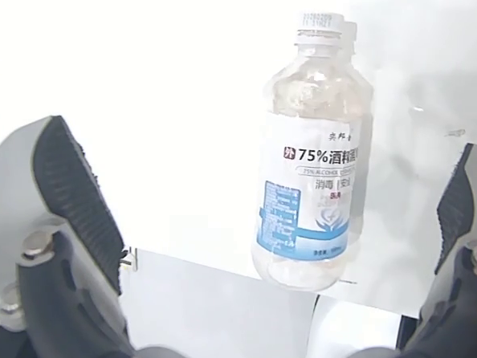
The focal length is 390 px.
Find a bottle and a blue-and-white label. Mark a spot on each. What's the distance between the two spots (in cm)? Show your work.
Bottle: pixel (315, 99), depth ~ 23.1 cm
Blue-and-white label: pixel (307, 164), depth ~ 23.1 cm
Offset across the image ~ 3.9 cm
Depth offset = 23.1 - 23.1 = 0.0 cm
Total distance = sqrt(offset across the image**2 + depth offset**2) = sqrt(3.9**2 + 0.0**2) = 3.9 cm
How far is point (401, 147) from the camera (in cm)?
27.5
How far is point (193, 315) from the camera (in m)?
1.091
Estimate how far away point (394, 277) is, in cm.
29.2
